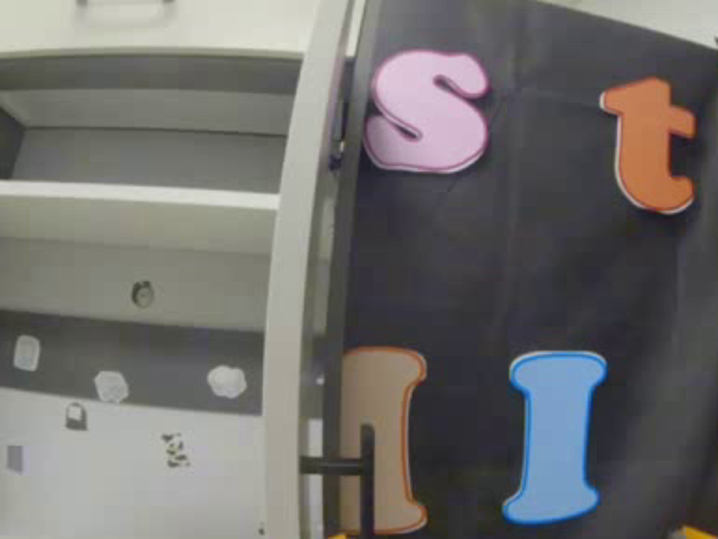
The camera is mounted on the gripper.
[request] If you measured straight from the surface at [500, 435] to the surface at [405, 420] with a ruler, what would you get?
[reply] Approximately 13.7 cm.
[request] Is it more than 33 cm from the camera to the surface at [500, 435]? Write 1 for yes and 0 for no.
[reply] 1
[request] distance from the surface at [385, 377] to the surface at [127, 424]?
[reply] My estimate is 36.9 cm.
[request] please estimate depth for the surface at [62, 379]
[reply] Close to 74.3 cm.
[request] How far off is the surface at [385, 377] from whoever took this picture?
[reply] The depth is 78.8 cm.
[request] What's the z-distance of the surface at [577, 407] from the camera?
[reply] The depth is 78.0 cm.
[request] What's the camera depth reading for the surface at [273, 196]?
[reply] The surface at [273, 196] sits about 48.7 cm away.
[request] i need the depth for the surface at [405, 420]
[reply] Around 77.9 cm.
